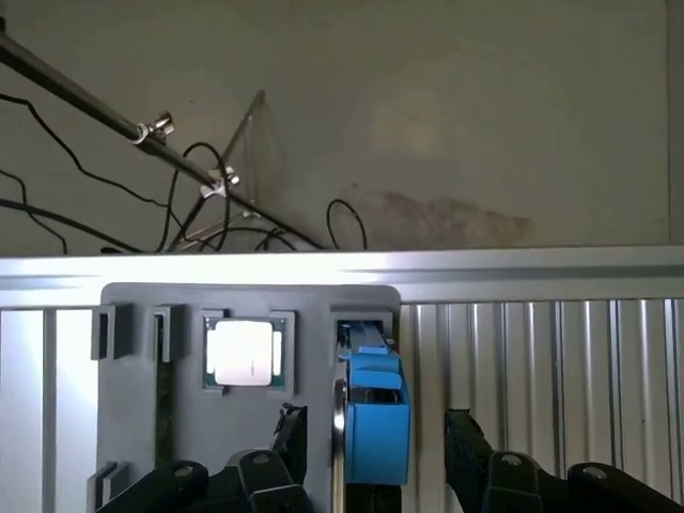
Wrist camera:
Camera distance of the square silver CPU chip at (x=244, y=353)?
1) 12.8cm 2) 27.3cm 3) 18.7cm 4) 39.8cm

2) 27.3cm

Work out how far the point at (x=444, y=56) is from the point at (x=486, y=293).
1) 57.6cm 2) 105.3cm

2) 105.3cm

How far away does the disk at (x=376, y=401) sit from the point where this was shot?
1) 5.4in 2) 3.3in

1) 5.4in

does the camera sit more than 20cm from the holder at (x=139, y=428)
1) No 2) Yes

2) Yes

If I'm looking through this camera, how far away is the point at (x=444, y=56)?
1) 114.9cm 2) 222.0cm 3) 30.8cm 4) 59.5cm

1) 114.9cm

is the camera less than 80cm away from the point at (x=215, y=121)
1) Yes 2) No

2) No

